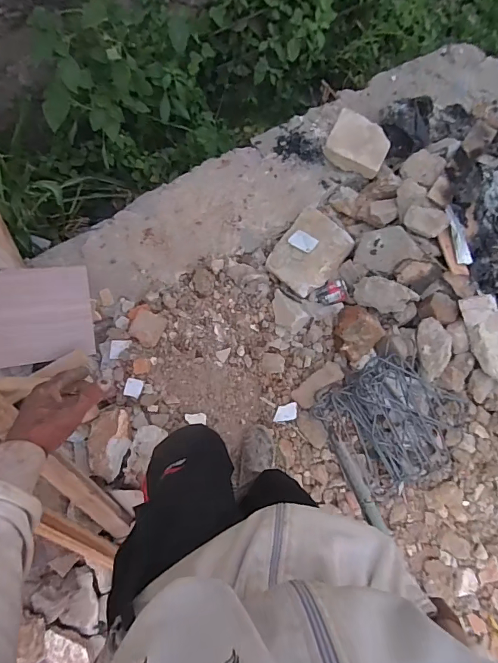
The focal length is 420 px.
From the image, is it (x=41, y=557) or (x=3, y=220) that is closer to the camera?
(x=41, y=557)

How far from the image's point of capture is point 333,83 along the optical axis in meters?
2.02

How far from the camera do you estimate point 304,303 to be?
144.8 cm

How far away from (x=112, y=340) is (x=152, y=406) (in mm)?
262

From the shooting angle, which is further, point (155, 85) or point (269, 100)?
point (269, 100)

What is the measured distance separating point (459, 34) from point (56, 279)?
2.19 metres

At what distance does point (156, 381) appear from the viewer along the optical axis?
141.1cm

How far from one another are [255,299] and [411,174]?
68.4 cm

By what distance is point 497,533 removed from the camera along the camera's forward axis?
1.40 metres

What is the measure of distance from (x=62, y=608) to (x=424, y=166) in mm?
1807

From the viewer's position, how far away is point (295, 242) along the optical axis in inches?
56.09

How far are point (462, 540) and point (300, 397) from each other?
27.78 inches

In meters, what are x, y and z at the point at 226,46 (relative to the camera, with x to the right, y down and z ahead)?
(-0.098, -1.214, 1.797)

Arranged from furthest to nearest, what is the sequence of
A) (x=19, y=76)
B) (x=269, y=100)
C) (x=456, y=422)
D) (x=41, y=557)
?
(x=269, y=100), (x=19, y=76), (x=456, y=422), (x=41, y=557)

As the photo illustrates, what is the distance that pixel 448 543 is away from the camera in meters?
1.38

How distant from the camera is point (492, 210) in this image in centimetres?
138.8

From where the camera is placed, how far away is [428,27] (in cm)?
177.4

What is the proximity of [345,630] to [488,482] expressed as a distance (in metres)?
1.42

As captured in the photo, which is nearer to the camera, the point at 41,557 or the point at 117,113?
the point at 41,557

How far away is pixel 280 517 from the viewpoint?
44.0cm

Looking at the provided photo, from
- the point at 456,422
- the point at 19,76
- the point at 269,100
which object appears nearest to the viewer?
the point at 456,422

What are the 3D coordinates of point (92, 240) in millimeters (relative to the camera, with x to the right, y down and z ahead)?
(-551, -321, 1480)

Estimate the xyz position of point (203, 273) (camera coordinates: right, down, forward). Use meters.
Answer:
(-0.161, -0.205, 1.491)
